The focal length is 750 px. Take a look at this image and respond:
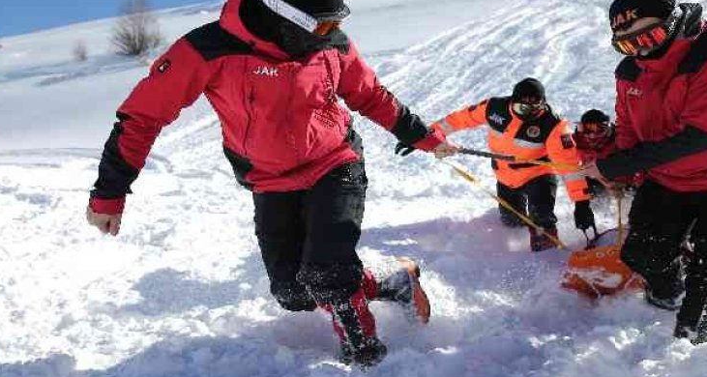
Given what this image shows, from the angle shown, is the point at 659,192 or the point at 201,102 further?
the point at 201,102

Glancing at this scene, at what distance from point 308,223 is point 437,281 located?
1.39 metres

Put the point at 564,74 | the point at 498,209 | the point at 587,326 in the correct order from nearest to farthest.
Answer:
the point at 587,326 < the point at 498,209 < the point at 564,74

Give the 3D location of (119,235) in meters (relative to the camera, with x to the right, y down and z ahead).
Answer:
(-1.71, 0.34, 5.48)

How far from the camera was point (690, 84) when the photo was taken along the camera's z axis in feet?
10.4

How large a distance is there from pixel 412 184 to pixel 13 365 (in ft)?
13.8

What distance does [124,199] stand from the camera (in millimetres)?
3235

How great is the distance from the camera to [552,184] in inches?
210

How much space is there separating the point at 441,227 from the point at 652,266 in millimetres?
2251

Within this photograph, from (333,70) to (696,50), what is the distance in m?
1.57

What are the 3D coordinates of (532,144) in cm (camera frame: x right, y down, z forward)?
(125, -31, 522)

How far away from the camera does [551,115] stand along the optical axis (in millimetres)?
5150

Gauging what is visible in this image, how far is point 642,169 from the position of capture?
3.40 meters

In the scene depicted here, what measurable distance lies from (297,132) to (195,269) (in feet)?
6.39

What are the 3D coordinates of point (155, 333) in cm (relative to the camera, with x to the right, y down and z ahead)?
(-100, 73, 376)

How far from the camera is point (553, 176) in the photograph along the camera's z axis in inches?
212

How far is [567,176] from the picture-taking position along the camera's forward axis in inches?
186

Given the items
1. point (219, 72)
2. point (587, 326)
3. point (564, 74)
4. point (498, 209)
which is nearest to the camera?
point (219, 72)

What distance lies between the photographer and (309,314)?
3.98 meters

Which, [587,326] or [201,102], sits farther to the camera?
[201,102]

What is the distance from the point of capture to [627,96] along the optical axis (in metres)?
3.61

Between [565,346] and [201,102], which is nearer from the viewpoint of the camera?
[565,346]

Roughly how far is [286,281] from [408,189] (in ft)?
10.7
